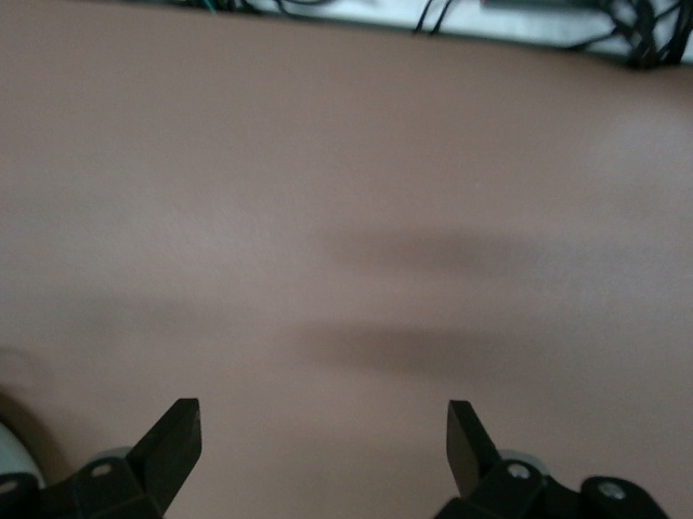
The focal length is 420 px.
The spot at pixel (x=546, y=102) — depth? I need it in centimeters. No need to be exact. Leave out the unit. 34
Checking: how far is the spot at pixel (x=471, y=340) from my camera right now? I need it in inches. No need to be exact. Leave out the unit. 14
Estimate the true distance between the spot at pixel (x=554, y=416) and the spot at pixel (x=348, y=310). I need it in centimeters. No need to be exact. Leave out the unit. 19
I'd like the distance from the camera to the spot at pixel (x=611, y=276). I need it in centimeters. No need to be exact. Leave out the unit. 34
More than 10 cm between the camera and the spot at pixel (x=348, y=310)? yes
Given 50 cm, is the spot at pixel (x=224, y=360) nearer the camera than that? yes
